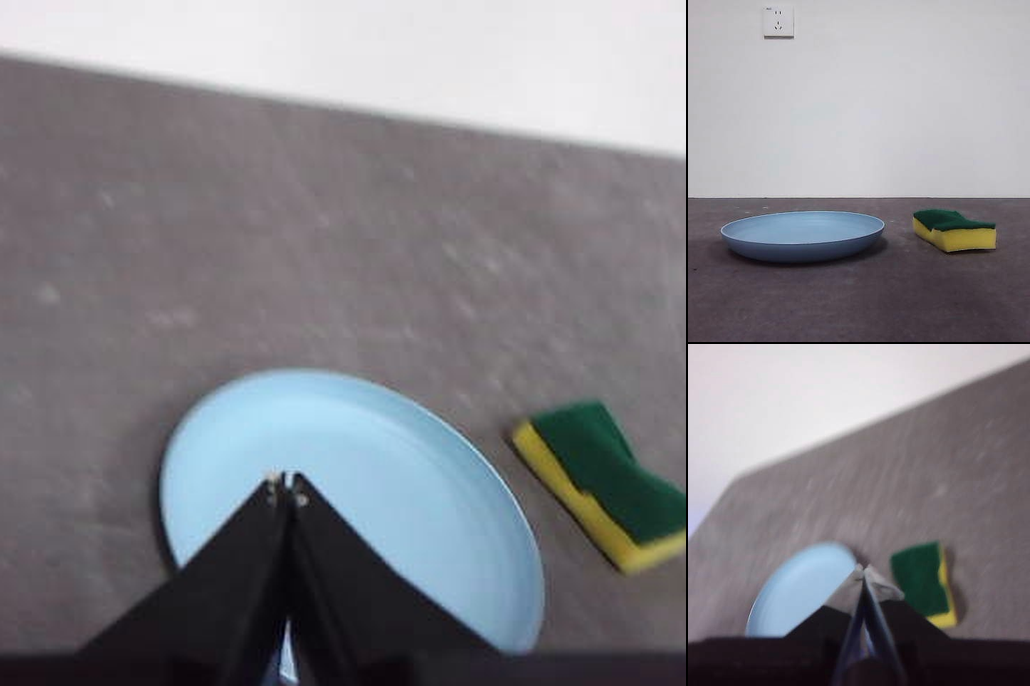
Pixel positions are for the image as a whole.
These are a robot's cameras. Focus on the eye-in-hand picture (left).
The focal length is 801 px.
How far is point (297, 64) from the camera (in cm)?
79.6
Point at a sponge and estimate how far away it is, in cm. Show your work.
Pixel: (609, 483)
Edge pixels: (572, 515), (633, 455)
Span in pixels = √((633 - 572)² + (515 - 455)²) = 86 px
True span ≈ 5.0 cm
Depth = focal length · true span / span in pixels = 801 · 5.0 / 86 = 46.6 cm
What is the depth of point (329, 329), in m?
0.55
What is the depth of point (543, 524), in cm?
47.4
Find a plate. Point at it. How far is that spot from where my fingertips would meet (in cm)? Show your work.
Where the fingertips would meet: at (284, 500), depth ≈ 13.3 cm
Plate: at (414, 499), depth ≈ 44.6 cm
Ahead = object depth - fingertip depth = 44.6 - 13.3 = 31.3 cm
Right of the fingertips ≈ 7.2 cm
Down from the fingertips ≈ 6.2 cm
Total distance = √(ahead² + right² + down²) = √(31.3² + 7.2² + 6.2²) = 32.7 cm
